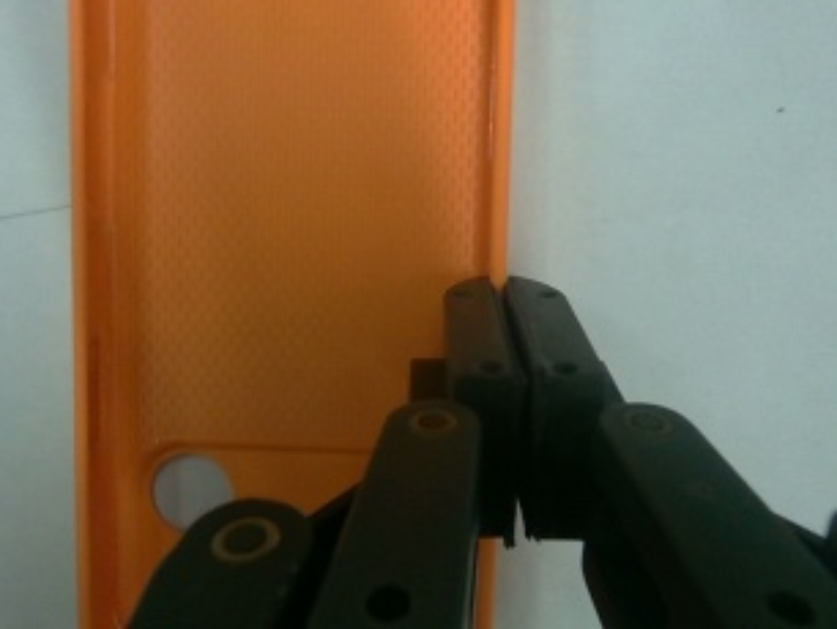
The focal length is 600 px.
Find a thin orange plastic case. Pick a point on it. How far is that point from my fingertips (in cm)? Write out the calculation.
Where the fingertips would meet: at (491, 345), depth ~ 11.2 cm
Thin orange plastic case: at (291, 99), depth ~ 9.6 cm
Forward = object depth - fingertip depth = 9.6 - 11.2 = -1.6 cm
Right of the fingertips ~ -3.4 cm
Down from the fingertips ~ -4.1 cm
Distance = sqrt(forward**2 + right**2 + down**2) = sqrt((-1.6)**2 + (-3.4)**2 + (-4.1)**2) = 5.6 cm
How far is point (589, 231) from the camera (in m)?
0.114
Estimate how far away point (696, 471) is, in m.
0.063
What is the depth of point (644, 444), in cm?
6.7
